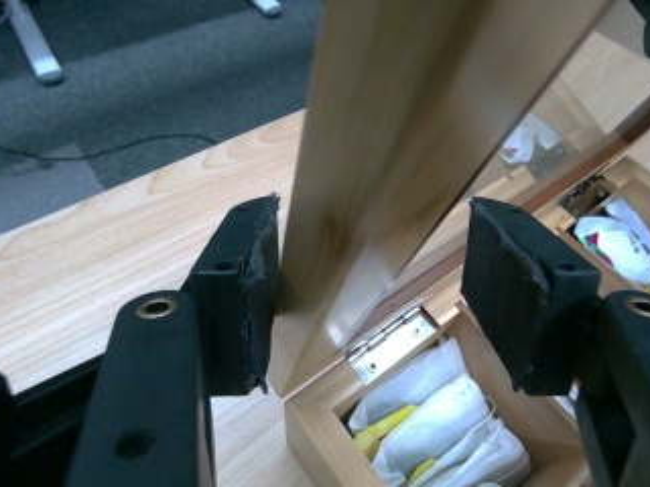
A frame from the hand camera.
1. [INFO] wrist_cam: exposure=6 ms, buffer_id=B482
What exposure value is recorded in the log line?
6 ms
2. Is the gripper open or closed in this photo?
It is open.
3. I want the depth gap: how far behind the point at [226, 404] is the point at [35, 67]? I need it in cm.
111.5
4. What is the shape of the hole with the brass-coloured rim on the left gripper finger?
Round
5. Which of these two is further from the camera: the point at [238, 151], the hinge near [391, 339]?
point at [238, 151]
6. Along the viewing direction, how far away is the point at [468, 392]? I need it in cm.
18.1
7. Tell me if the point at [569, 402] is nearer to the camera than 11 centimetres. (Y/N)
N.
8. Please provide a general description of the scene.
Two black gripper fingers are positioned around the raised part of a wooden box that rests on a light wood-grain surface. The box has metal hinges and compartments holding white packets and some yellow items. A dark carpeted floor with a thin cable is visible in the background.
